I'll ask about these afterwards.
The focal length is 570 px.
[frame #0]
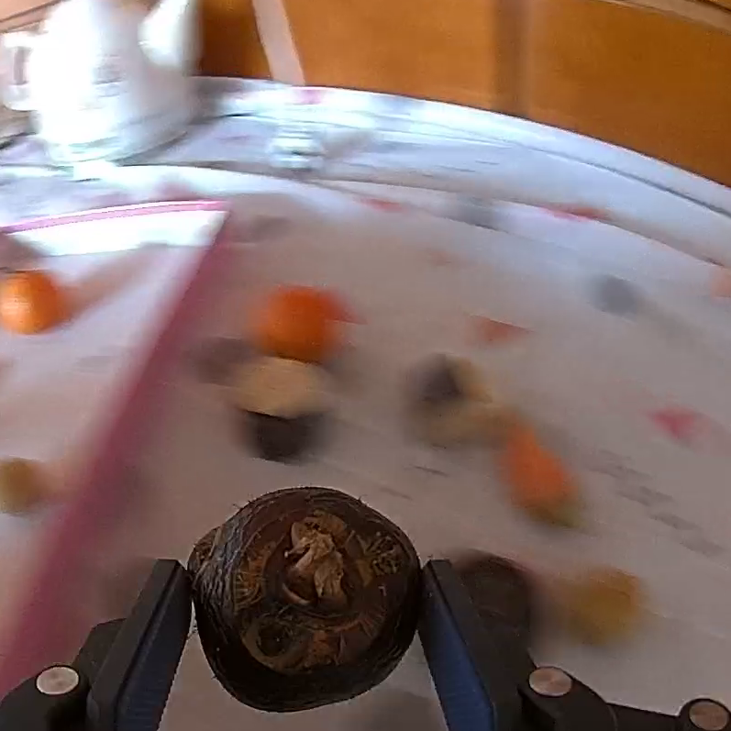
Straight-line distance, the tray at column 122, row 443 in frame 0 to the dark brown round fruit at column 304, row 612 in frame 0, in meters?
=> 0.149 m
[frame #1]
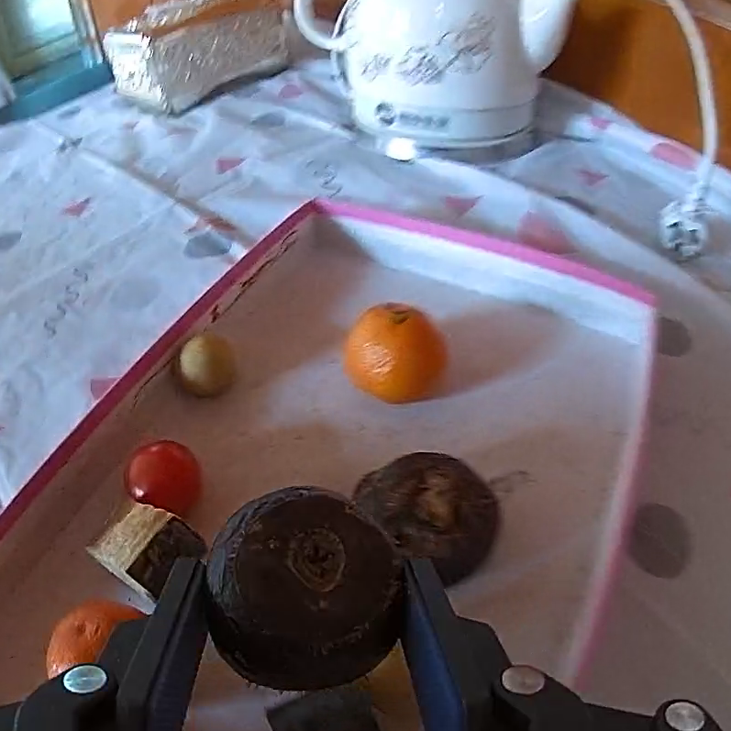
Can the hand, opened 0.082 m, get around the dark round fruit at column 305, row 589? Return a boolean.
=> True
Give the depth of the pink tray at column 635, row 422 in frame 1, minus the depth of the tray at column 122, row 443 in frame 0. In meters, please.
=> -0.044 m
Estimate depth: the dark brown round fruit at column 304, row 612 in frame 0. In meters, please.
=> 0.100 m
